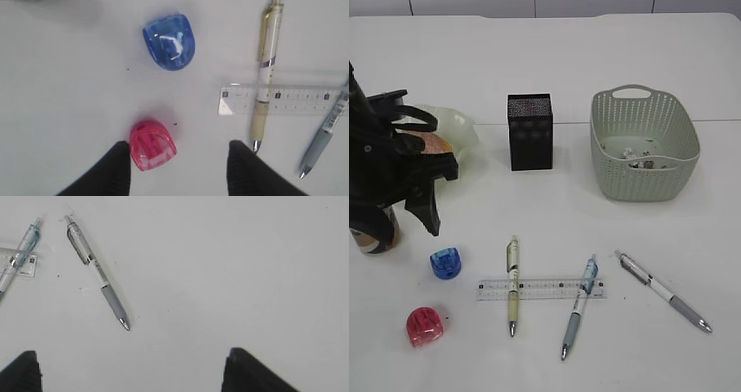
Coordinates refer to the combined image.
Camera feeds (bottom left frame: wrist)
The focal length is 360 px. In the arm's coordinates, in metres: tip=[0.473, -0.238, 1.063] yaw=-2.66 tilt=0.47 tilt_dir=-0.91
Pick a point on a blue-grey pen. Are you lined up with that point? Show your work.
Blue-grey pen: pixel (6, 276)
Where the gripper would land: (149, 317)
Gap right in the image ≈ -0.162 m
Gap up in the image ≈ 0.048 m
Image right, in the arm's axes = (cos(yaw), sin(yaw)) = (cos(-2.66), sin(-2.66)) = (-0.886, -0.463)
Image up, in the arm's axes = (-sin(yaw), cos(yaw)) = (0.463, -0.886)
Move = gap right * image right + gap up * image up = -0.162 * (-0.886, -0.463) + 0.048 * (0.463, -0.886) = (0.166, 0.032) m
New position = tip + move = (0.473, -0.238) + (0.166, 0.032) = (0.639, -0.206) m
Distance to move = sqrt(0.166^2 + 0.032^2) = 0.169 m
Lined up (within 0.02 m)? 0.169 >= 0.02, so no
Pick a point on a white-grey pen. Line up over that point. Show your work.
White-grey pen: pixel (96, 271)
Where the gripper would land: (149, 317)
Gap right in the image ≈ -0.059 m
Gap up in the image ≈ 0.051 m
Image right, in the arm's axes = (cos(yaw), sin(yaw)) = (cos(-2.66), sin(-2.66)) = (-0.886, -0.463)
Image up, in the arm's axes = (-sin(yaw), cos(yaw)) = (0.463, -0.886)
Move = gap right * image right + gap up * image up = -0.059 * (-0.886, -0.463) + 0.051 * (0.463, -0.886) = (0.076, -0.018) m
New position = tip + move = (0.473, -0.238) + (0.076, -0.018) = (0.549, -0.256) m
Distance to move = sqrt(0.076^2 + (-0.018)^2) = 0.078 m
Lined up already (within 0.02 m)? 0.078 >= 0.02, so no
